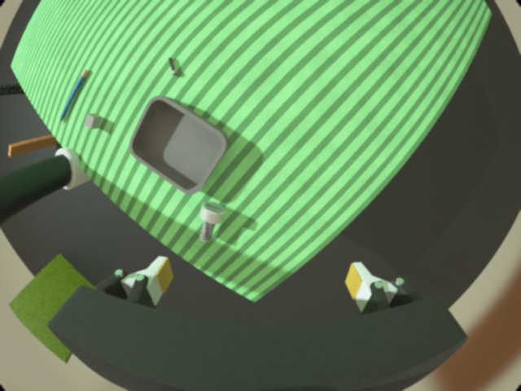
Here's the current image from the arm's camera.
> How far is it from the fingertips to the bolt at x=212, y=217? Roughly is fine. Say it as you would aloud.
nineteen centimetres
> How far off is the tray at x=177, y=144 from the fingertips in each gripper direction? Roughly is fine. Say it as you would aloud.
left: thirteen centimetres; up: six centimetres; forward: twenty centimetres
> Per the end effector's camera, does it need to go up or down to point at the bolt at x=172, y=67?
up
